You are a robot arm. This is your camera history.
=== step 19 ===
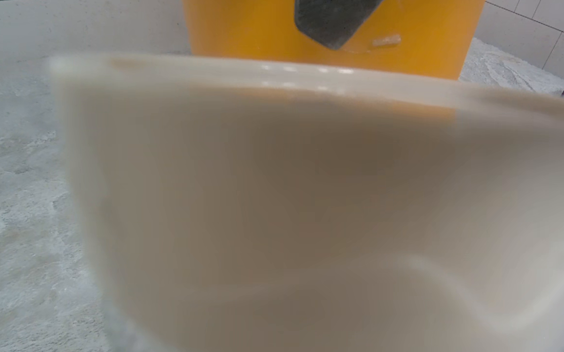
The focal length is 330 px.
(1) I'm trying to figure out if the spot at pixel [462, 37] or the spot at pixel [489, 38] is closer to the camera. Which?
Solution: the spot at pixel [462, 37]
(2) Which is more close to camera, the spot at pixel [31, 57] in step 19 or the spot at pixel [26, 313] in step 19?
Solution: the spot at pixel [26, 313] in step 19
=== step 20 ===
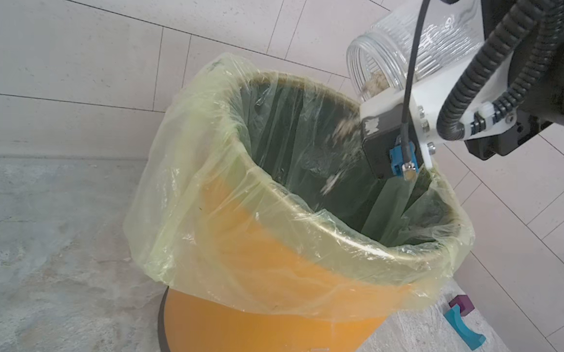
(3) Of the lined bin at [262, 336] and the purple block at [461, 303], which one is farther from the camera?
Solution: the purple block
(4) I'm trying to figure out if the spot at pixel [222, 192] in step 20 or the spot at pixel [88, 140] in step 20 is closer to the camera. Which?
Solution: the spot at pixel [222, 192] in step 20
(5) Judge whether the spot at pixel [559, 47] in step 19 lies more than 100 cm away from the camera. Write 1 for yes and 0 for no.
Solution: 0
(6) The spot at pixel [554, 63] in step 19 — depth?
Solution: 55.2 cm
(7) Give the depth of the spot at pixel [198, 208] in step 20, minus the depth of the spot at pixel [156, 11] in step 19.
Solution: -31.9 cm
